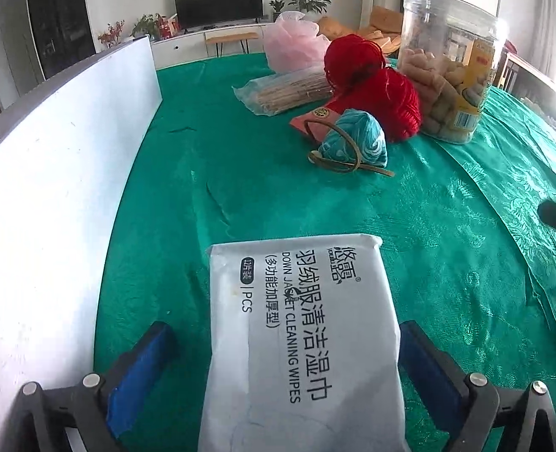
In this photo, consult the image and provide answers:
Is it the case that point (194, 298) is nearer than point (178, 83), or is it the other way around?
point (194, 298)

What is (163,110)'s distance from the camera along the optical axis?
25.7 cm

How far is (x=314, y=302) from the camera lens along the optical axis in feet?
0.308

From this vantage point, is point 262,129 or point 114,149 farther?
point 262,129

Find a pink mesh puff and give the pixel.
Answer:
(294, 46)

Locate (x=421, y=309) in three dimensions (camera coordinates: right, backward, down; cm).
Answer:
(7.1, -11.0, 4.0)

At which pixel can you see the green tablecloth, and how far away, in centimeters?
[427,221], 14.6 centimeters

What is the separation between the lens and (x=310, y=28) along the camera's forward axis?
0.248 m

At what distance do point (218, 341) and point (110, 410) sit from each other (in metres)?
0.048

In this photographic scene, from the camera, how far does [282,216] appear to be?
15.1cm

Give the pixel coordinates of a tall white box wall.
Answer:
(47, 196)

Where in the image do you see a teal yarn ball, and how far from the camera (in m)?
(353,141), 0.159 m

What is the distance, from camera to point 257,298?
9.6 centimetres

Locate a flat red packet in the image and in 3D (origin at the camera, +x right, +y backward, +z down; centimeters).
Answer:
(316, 114), at (3.0, -19.0, -8.8)

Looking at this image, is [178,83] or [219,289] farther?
[178,83]

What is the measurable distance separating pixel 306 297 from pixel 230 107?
0.222 metres

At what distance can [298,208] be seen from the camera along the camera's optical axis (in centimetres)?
15.3

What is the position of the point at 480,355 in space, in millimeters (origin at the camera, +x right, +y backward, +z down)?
(105, -91, 64)

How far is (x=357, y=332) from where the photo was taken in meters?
0.087

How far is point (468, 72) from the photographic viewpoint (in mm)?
159

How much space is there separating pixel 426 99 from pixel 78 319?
0.317 m

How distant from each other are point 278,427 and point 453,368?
65 millimetres
